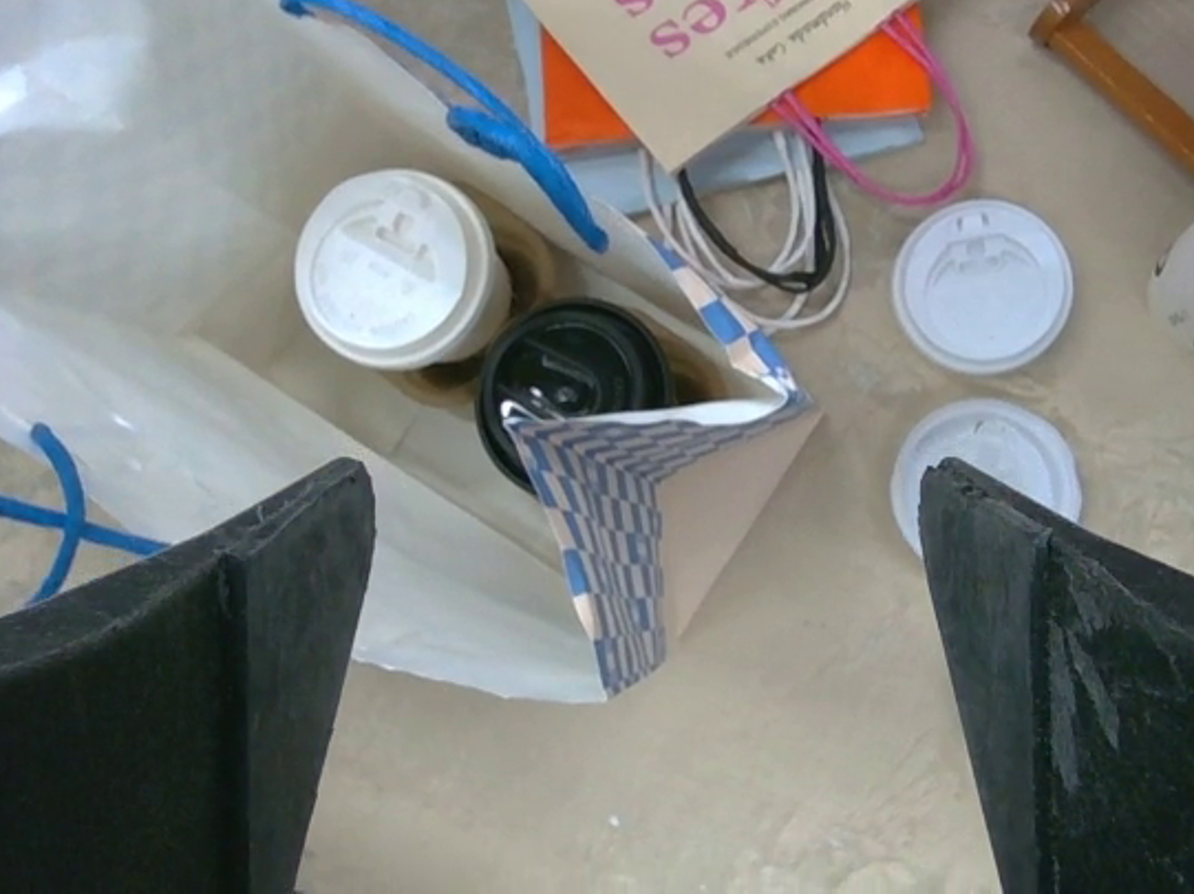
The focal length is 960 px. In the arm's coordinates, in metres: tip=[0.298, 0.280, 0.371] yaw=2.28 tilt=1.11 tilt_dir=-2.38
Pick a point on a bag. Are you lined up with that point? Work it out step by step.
Bag: at (120, 120)
Where the gripper would land if lowered straight down: (725, 556)
Error right in the picture ≈ -0.207 m
Error up in the picture ≈ 0.146 m
Picture right, in the arm's axes = (cos(yaw), sin(yaw)) = (cos(2.28), sin(2.28)) = (-0.651, 0.759)
Picture up, in the arm's axes = (-sin(yaw), cos(yaw)) = (-0.759, -0.651)
Move = error right · picture right + error up · picture up = -0.207 · (-0.651, 0.759) + 0.146 · (-0.759, -0.651) = (0.024, -0.252) m
New position = tip + move = (0.298, 0.280) + (0.024, -0.252) = (0.322, 0.028) m
Length of the move = √(0.024² + (-0.252)²) = 0.253 m
Lined up (within 0.02 m)? 0.253 ≥ 0.02, so no
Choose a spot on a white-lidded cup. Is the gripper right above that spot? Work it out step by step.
White-lidded cup: at (400, 274)
Where the gripper would land if lowered straight down: (725, 556)
Error right in the picture ≈ -0.134 m
Error up in the picture ≈ 0.115 m
Picture right, in the arm's axes = (cos(yaw), sin(yaw)) = (cos(2.28), sin(2.28)) = (-0.651, 0.759)
Picture up, in the arm's axes = (-sin(yaw), cos(yaw)) = (-0.759, -0.651)
Move = error right · picture right + error up · picture up = -0.134 · (-0.651, 0.759) + 0.115 · (-0.759, -0.651) = (0.000, -0.177) m
New position = tip + move = (0.298, 0.280) + (0.000, -0.177) = (0.298, 0.103) m
Length of the move = √(0.000² + (-0.177)²) = 0.177 m
Lined up (within 0.02 m)? 0.177 ≥ 0.02, so no
